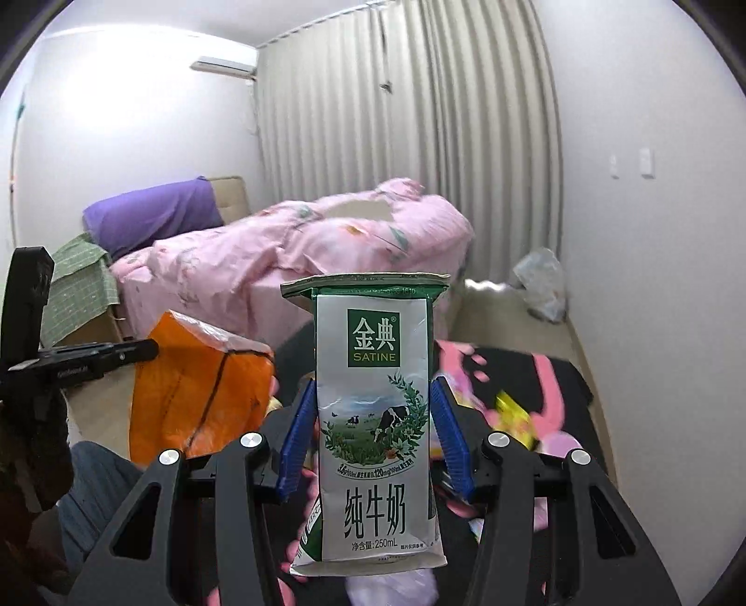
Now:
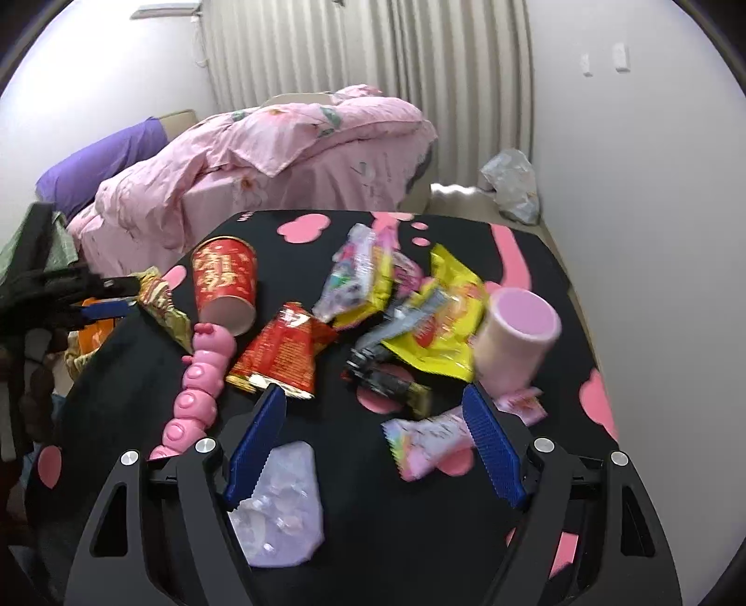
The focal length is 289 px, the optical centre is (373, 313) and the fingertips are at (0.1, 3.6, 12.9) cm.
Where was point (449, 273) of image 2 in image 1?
[510, 415]
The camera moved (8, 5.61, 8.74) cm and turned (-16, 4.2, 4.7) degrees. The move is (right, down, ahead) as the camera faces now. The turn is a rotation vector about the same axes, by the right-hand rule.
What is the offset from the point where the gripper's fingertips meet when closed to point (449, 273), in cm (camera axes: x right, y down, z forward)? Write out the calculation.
In image 1: (510, 415)
Lens distortion: too large to triangulate
Estimated depth: about 25.9 cm
Right of the camera: about 7.0 cm
Down from the camera: about -3.7 cm
Offset = (right, down, depth) - fingertips = (7.0, -3.7, 25.9) - (0.1, 3.6, 12.9) = (6.9, -7.3, 13.0) cm
Would closing now pinch that exact spot? no
